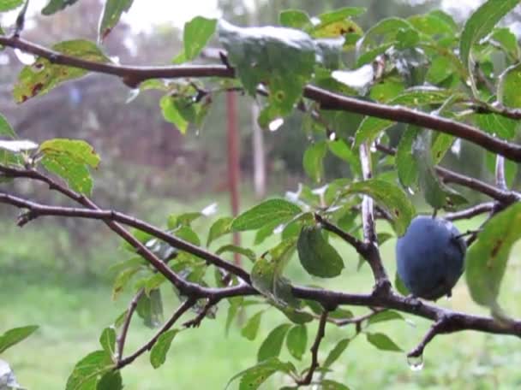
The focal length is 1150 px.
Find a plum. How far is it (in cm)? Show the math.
Location: (430, 257)
Opposite edges: (428, 298), (432, 217)
Span in pixels = sqrt((432 - 428)^2 + (298 - 217)^2) = 81 px
Real span ≈ 3.2 cm
Depth = focal length * real span / span in pixels = 1150 * 3.2 / 81 = 45.4 cm
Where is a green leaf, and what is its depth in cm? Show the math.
Location: (270, 63)
Opposite edges: (222, 20), (300, 97)
Span in pixels = sqrt((300 - 222)^2 + (97 - 20)^2) = 110 px
Real span ≈ 3.6 cm
Depth = focal length * real span / span in pixels = 1150 * 3.6 / 110 = 37.6 cm
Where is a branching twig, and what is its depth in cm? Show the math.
Location: (370, 227)
Opposite edges: (362, 145), (379, 292)
Span in pixels = sqrt((379 - 362)^2 + (292 - 145)^2) = 148 px
Real span ≈ 6.0 cm
Depth = focal length * real span / span in pixels = 1150 * 6.0 / 148 = 46.6 cm
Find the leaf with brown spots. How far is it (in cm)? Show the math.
Location: (55, 72)
Opposite edges: (13, 93), (97, 46)
Span in pixels = sqrt((97 - 13)^2 + (93 - 46)^2) = 96 px
Real span ≈ 4.0 cm
Depth = focal length * real span / span in pixels = 1150 * 4.0 / 96 = 47.9 cm
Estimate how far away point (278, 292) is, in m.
0.454
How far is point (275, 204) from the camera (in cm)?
44.7
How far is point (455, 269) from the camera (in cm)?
45.3
